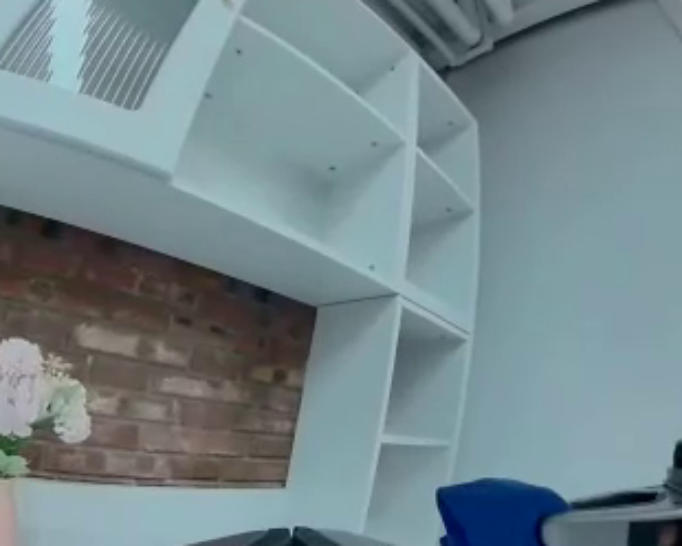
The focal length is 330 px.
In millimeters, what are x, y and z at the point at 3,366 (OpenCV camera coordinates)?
(-339, 73, 226)

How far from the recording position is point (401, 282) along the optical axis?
1.985ft

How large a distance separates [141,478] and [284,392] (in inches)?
14.96

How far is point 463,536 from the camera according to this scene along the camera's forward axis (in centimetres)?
18.7

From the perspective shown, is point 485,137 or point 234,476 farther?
point 485,137

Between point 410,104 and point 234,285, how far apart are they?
0.562 m

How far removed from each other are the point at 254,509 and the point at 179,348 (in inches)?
14.70

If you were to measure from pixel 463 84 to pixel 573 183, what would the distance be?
31.50 inches

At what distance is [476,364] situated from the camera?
106.0 centimetres

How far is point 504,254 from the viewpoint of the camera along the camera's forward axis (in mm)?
1141

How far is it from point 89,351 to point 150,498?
0.293m

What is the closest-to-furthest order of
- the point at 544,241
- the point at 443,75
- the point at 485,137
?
the point at 544,241 → the point at 485,137 → the point at 443,75

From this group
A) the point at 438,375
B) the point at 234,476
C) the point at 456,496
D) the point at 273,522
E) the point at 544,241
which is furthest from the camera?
the point at 544,241

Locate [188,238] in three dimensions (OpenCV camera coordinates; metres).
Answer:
(-0.232, -0.061, 0.491)

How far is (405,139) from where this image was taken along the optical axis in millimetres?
704

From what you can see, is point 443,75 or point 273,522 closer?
point 273,522

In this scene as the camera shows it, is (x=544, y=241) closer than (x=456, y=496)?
No

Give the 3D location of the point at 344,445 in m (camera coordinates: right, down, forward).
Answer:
(0.013, 0.310, 0.550)

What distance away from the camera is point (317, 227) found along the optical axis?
31.95 inches

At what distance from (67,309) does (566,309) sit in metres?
1.242

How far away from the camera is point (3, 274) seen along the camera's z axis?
41.0cm

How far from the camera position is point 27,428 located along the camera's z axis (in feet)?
0.681

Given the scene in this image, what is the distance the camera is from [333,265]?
0.526 m
